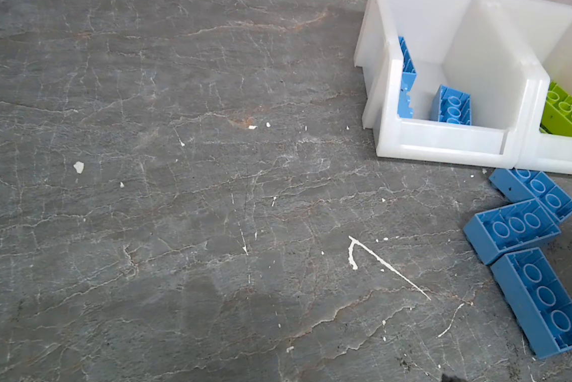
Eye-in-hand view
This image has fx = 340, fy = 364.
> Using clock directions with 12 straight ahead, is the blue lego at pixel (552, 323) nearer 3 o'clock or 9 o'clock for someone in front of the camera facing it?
9 o'clock
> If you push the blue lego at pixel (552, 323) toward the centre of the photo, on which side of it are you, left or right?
right
